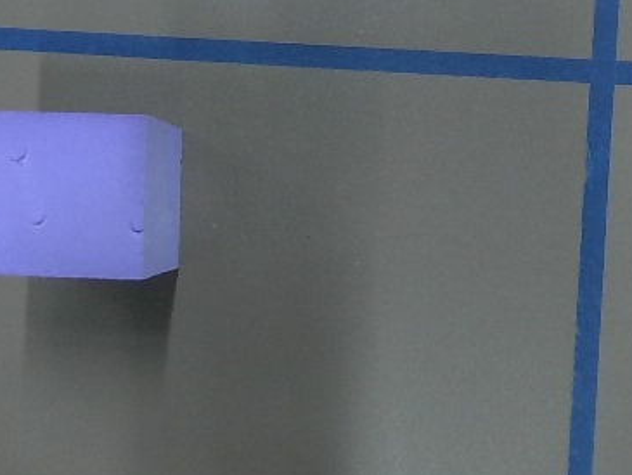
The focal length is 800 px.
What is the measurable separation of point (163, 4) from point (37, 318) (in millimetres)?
150

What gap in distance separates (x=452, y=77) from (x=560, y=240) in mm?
83

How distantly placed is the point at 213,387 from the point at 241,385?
0.040ft

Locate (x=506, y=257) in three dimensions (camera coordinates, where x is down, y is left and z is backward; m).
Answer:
(0.008, -0.081, -0.345)

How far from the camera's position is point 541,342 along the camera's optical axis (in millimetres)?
346

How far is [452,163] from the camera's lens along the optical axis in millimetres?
344

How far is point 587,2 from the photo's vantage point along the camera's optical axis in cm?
33.8

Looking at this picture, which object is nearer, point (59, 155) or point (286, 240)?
point (59, 155)

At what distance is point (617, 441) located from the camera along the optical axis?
346 millimetres

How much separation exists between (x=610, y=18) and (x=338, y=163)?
0.132 m

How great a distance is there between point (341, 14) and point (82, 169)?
0.434 ft

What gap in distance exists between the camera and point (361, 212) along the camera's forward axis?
0.347 m

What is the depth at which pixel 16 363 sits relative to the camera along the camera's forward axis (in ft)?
1.170

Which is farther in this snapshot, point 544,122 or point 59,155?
point 544,122

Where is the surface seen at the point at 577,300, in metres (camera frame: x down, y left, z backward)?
(0.026, -0.110, -0.344)

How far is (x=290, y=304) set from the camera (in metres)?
0.350

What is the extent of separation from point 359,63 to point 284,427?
0.526 feet

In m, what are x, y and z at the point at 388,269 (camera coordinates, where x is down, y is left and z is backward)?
(0.013, -0.031, -0.347)

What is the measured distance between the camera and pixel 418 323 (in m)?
0.348

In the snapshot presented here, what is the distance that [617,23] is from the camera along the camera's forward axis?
338 mm

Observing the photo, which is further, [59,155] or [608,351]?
[608,351]
